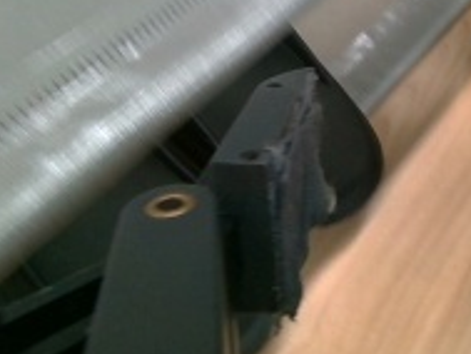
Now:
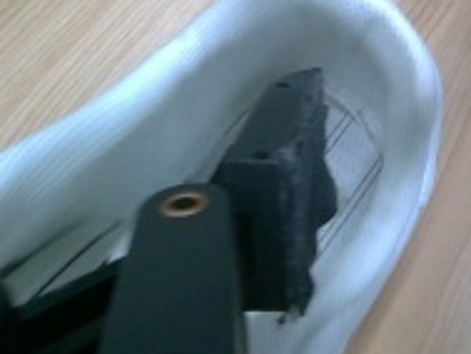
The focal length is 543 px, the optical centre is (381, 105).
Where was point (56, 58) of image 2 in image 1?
[400, 273]
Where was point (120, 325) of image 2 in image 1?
on the gripper
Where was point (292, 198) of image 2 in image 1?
on the gripper
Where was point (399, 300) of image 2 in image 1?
out of view
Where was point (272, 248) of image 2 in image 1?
on the gripper
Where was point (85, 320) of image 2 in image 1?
on the gripper
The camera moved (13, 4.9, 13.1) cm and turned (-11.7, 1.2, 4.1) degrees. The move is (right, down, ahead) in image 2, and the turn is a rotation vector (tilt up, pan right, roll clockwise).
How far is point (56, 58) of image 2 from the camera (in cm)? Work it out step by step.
Same point in image 1: (400, 273)
Lens distortion: small
Corrected for the turn = (400, 273) rotated by (11.7, -1.2, -4.1) degrees = (396, 156)
Shift in x = 396 - 56 = 340 px
Pixels from centre = 396 - 381 = 15 px
Depth = (focal length * move right - pixels from centre * move ahead) / shift = (543 * 13 - 15 * 13.1) / 340 = (7059 - 196.5) / 340 = 6862.5 / 340 = 20.2 cm
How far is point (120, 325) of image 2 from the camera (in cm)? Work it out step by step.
Same point in image 1: it moves with the camera, so can't triangulate
Depth by eye ≈ 5.3 cm
